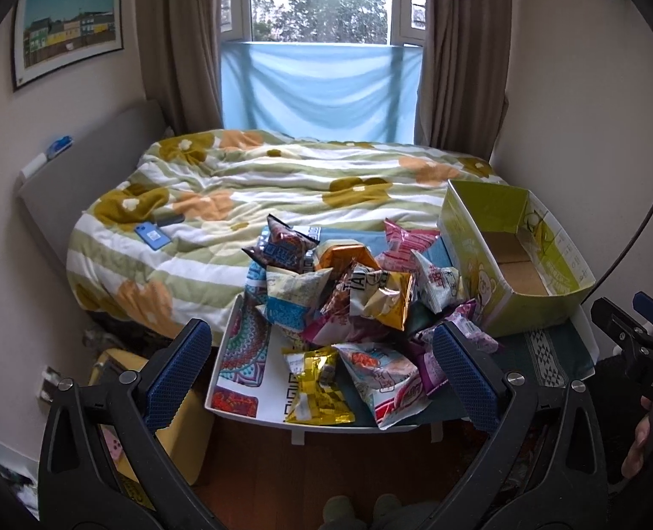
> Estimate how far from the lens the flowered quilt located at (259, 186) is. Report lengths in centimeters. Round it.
104 centimeters
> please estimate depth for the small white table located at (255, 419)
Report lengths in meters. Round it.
0.28 meters
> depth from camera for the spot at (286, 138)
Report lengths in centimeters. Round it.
135 centimeters
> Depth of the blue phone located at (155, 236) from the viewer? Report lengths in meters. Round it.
0.74 meters
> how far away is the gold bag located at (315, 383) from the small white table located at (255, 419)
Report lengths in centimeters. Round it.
9 centimeters
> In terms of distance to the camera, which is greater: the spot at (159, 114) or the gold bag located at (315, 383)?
the spot at (159, 114)
